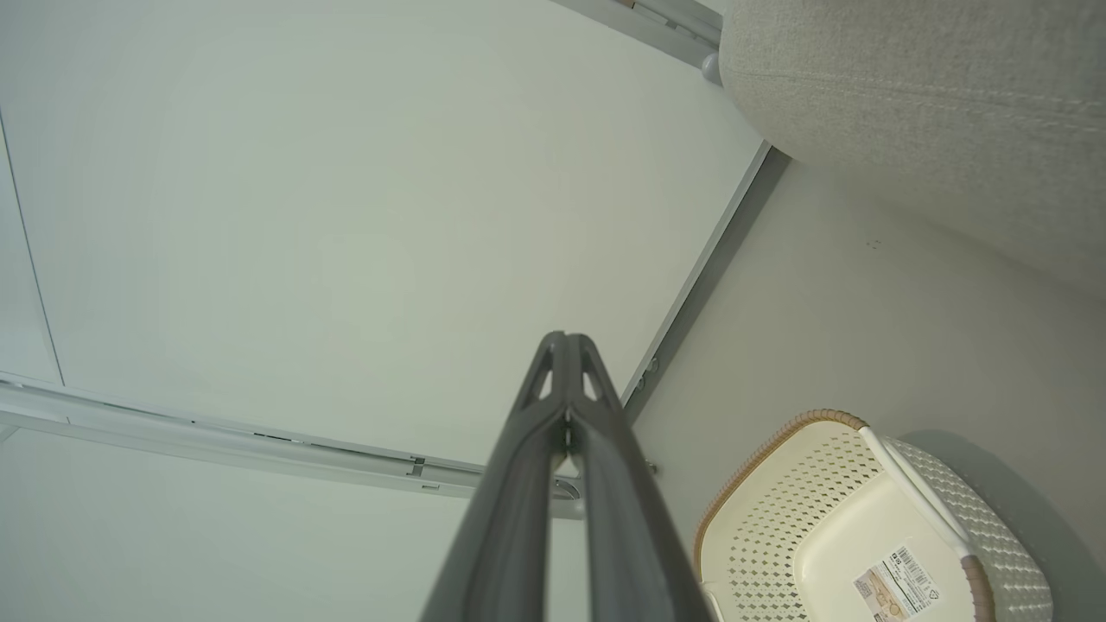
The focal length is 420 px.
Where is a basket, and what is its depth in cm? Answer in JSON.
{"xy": [847, 534], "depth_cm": 49.4}
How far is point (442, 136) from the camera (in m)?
0.68
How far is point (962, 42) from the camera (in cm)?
18.5
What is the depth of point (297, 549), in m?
0.74
